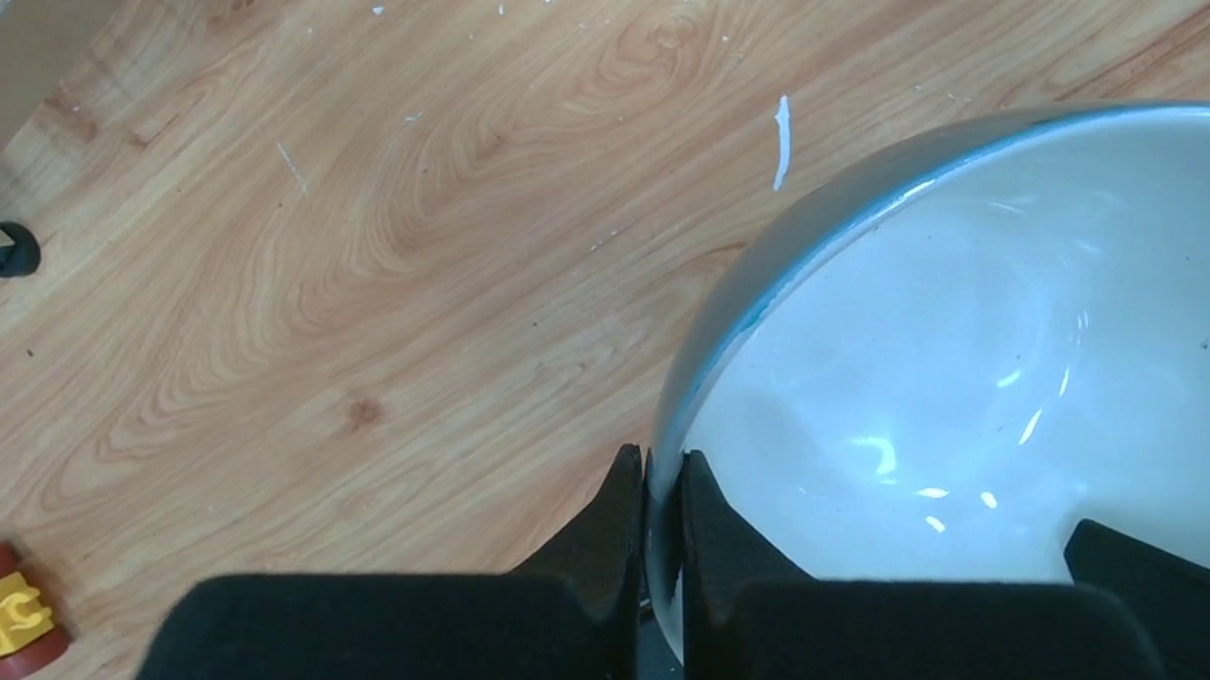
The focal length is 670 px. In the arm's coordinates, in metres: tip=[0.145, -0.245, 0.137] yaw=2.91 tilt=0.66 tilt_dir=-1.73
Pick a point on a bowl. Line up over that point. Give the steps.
Bowl: pixel (994, 356)
Going straight down, the gripper lands at: (686, 357)
Error right in the image ≈ 0.084 m
Error up in the image ≈ 0.020 m
Image right, in the arm's axes = (cos(yaw), sin(yaw)) = (cos(2.91), sin(2.91)) = (-0.973, 0.230)
Image up, in the arm's axes = (-sin(yaw), cos(yaw)) = (-0.230, -0.973)
Move = error right × image right + error up × image up = 0.084 × (-0.973, 0.230) + 0.020 × (-0.230, -0.973) = (-0.086, 0.000) m
New position = tip + move = (0.145, -0.245) + (-0.086, 0.000) = (0.059, -0.245) m
Distance to move = √((-0.086)² + 0.000²) = 0.086 m
Lined up already (within 0.02 m)? 0.086 ≥ 0.02, so no
